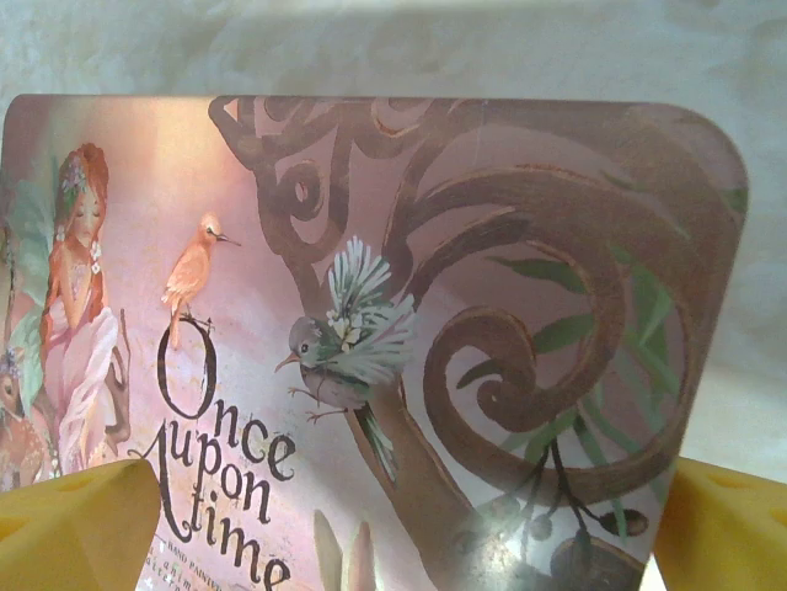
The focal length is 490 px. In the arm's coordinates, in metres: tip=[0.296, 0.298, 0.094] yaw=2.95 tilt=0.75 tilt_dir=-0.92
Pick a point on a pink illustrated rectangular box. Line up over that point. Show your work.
Pink illustrated rectangular box: at (395, 335)
Going straight down, the gripper lands at: (396, 483)
Error right in the image ≈ 0.004 m
Error up in the image ≈ 0.029 m
Image right, in the arm's axes = (cos(yaw), sin(yaw)) = (cos(2.95), sin(2.95)) = (-0.982, 0.190)
Image up, in the arm's axes = (-sin(yaw), cos(yaw)) = (-0.190, -0.982)
Move = error right · image right + error up · image up = 0.004 · (-0.982, 0.190) + 0.029 · (-0.190, -0.982) = (-0.009, -0.028) m
Target = tip + move = (0.296, 0.298) + (-0.009, -0.028) = (0.287, 0.270) m
Distance to move = √((-0.009)² + (-0.028)²) = 0.029 m
Lined up to begin with (within 0.02 m)? 0.029 ≥ 0.02, so no
